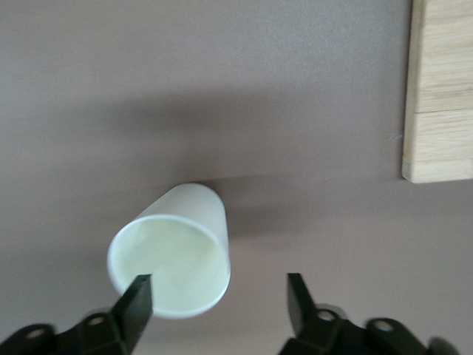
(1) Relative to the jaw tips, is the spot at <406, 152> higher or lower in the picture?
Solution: higher
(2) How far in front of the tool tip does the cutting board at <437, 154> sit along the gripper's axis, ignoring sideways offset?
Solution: about 2.2 inches
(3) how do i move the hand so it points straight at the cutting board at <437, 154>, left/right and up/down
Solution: 6.3 inches right and 2.8 inches up
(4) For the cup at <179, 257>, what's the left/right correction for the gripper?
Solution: 1.3 inches left
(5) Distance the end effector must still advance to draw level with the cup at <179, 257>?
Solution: about 1.9 inches
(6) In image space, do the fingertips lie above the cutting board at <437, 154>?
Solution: no
